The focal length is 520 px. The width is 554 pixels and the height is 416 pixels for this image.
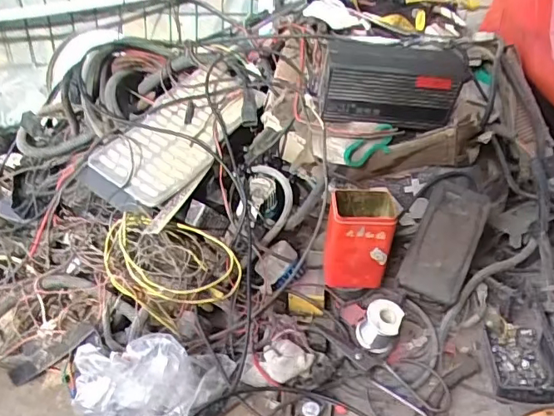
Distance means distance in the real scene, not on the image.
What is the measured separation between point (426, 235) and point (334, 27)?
369 millimetres

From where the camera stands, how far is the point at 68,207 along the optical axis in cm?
86.2

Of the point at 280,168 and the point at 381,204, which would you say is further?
the point at 280,168

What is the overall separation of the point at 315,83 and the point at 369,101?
159mm

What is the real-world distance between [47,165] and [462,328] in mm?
727

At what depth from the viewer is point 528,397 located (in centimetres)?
63.7

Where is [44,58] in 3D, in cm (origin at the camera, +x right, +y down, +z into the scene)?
(-50.3, -32.3, 111.7)

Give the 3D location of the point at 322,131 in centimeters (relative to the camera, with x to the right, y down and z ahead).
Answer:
(6.7, -11.3, 76.5)

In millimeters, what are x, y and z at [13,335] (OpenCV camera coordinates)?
(-365, 177, 715)

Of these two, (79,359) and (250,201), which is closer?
(79,359)

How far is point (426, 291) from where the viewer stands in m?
0.76

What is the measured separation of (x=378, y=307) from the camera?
2.378 ft

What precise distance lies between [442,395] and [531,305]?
221mm

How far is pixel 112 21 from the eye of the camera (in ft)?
3.36

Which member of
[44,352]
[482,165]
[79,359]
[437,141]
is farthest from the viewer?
[482,165]

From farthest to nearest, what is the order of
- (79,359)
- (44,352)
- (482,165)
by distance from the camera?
(482,165) → (44,352) → (79,359)

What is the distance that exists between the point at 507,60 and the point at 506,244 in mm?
303

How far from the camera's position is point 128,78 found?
88.6 cm

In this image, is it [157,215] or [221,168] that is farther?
[221,168]

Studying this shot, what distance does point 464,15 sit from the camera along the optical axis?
0.97 metres

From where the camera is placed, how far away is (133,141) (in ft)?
2.54

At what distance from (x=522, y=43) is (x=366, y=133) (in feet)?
1.06

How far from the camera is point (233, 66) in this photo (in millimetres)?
869
